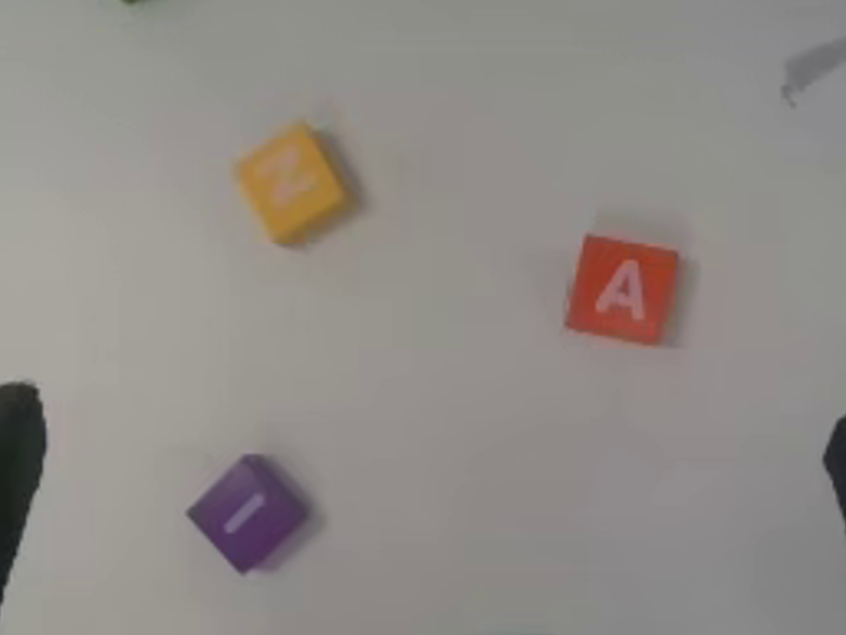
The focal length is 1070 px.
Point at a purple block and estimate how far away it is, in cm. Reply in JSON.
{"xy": [245, 514], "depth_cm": 36.5}
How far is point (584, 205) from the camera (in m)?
0.35
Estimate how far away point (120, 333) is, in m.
0.39
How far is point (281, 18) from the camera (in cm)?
36.9
